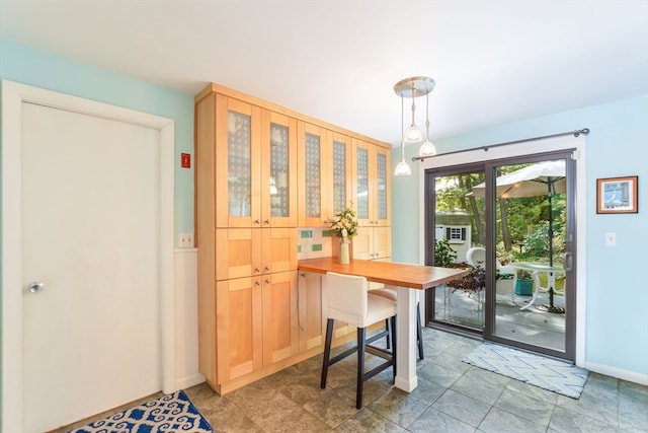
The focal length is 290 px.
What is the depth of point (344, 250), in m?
3.021
